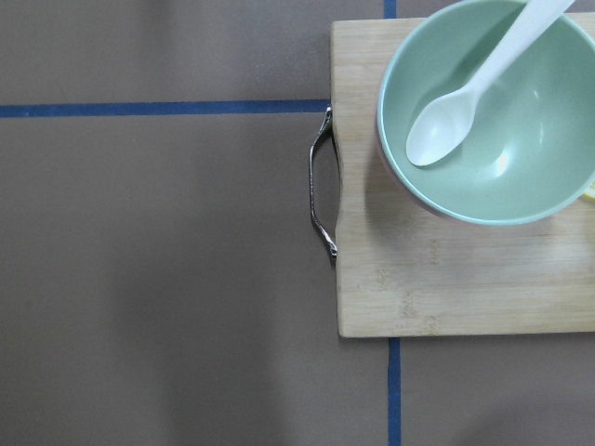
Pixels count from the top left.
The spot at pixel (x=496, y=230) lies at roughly 321 mm from the camera.
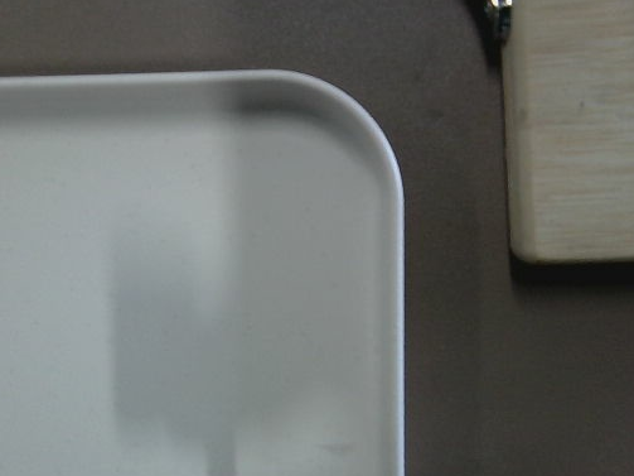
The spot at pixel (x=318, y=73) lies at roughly 161 mm from the camera.
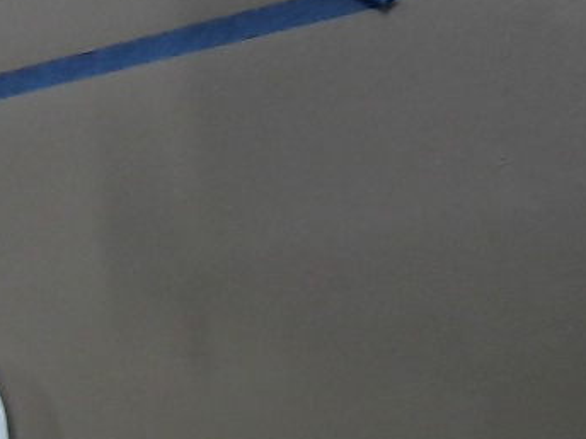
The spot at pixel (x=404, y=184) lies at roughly 266 mm from the camera.
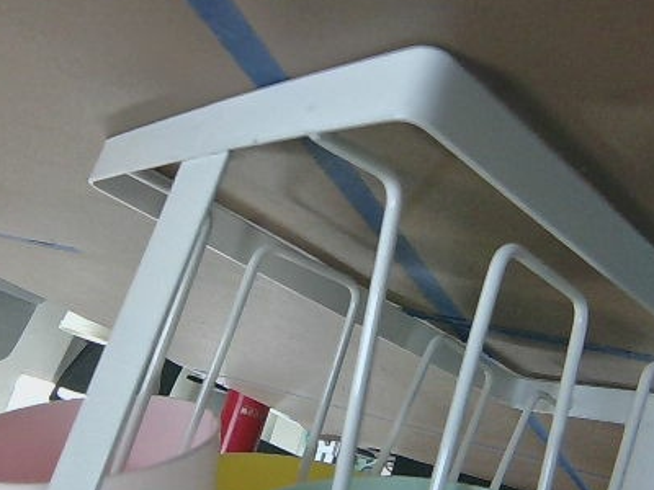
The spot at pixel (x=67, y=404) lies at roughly 257 mm from the camera.
